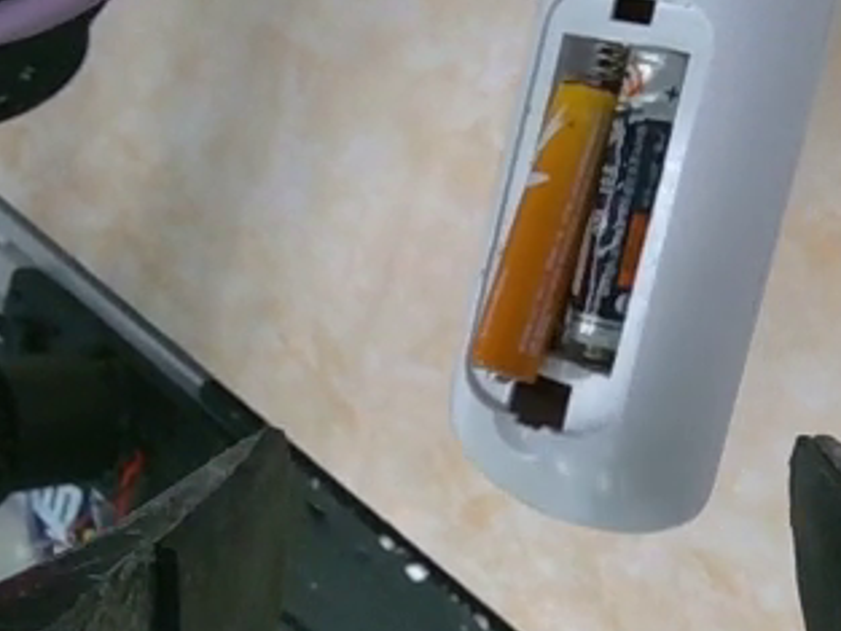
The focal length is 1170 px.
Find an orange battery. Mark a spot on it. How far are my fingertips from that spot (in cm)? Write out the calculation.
Where the fingertips would meet: at (539, 458), depth ~ 14.9 cm
Orange battery: at (525, 296), depth ~ 16.2 cm
Ahead = object depth - fingertip depth = 16.2 - 14.9 = 1.3 cm
Right of the fingertips ~ -0.2 cm
Down from the fingertips ~ -2.1 cm
Straight-line distance = sqrt(ahead**2 + right**2 + down**2) = sqrt(1.3**2 + (-0.2)**2 + (-2.1)**2) = 2.5 cm
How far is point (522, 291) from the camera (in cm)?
16.2
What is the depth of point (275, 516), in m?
0.14
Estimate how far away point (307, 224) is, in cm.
48.2
